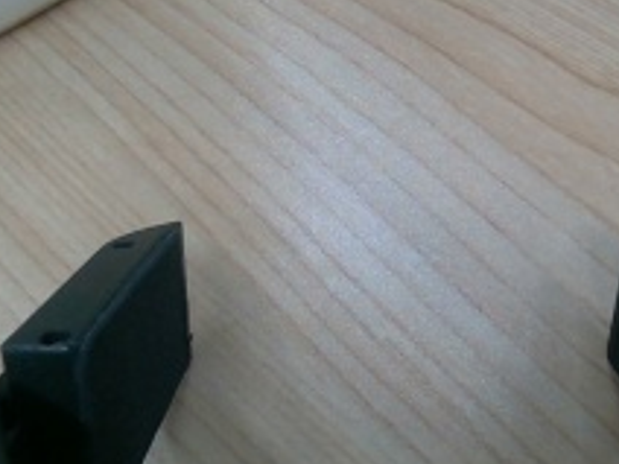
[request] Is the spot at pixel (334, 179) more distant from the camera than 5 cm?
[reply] yes
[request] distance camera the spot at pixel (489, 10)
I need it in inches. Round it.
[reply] Close to 6 in.
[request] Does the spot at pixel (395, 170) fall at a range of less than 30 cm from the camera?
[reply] yes
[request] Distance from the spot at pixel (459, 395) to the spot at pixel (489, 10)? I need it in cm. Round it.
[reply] It comes to 9 cm.
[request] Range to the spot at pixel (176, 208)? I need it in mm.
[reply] The camera is 120 mm from the spot at pixel (176, 208).
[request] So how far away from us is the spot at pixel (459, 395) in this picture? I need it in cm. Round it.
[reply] Roughly 10 cm from the viewpoint.
